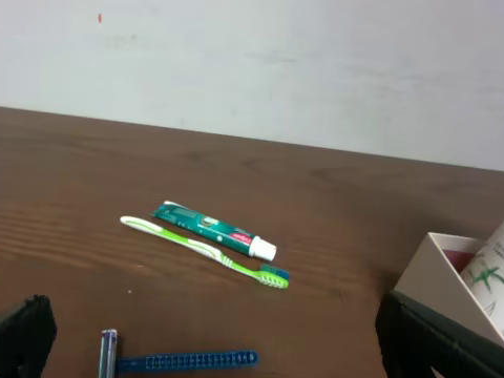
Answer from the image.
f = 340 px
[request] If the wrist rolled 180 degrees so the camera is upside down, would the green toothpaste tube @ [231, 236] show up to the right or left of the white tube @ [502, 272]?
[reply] right
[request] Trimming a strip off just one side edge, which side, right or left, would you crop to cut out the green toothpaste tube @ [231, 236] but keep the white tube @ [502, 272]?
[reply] left
